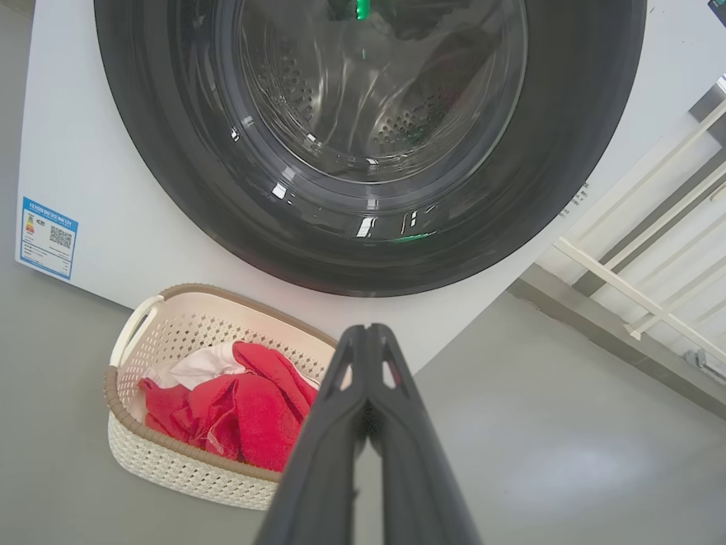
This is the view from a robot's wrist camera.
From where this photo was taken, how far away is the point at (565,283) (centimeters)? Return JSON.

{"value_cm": 184.7}

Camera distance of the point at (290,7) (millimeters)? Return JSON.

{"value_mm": 425}

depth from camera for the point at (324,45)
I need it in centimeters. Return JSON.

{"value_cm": 44.1}

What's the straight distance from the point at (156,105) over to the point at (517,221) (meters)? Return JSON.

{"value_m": 0.394}

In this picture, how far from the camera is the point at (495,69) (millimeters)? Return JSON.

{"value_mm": 408}

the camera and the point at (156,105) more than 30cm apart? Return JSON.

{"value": true}

